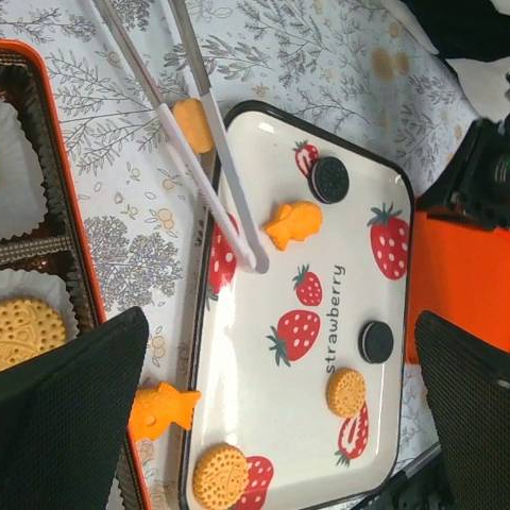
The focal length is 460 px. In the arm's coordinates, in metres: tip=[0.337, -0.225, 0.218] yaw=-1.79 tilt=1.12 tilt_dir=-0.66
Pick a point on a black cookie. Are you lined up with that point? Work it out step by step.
Black cookie: at (375, 339)
Spot straight below the gripper: (79, 305)
Gap right in the picture ~ 0.300 m
Gap up in the picture ~ -0.041 m
Picture right, in the arm's axes = (cos(yaw), sin(yaw)) = (cos(-1.79), sin(-1.79)) = (-0.217, -0.976)
Picture up, in the arm's axes = (-sin(yaw), cos(yaw)) = (0.976, -0.217)
Move = gap right * picture right + gap up * picture up = 0.300 * (-0.217, -0.976) + (-0.041) * (0.976, -0.217) = (-0.105, -0.284) m
Goal = tip + move = (0.337, -0.225) + (-0.105, -0.284) = (0.232, -0.509) m
Length of the move = sqrt((-0.105)**2 + (-0.284)**2) = 0.303 m
Lined up (within 0.02 m)? 0.303 >= 0.02, so no
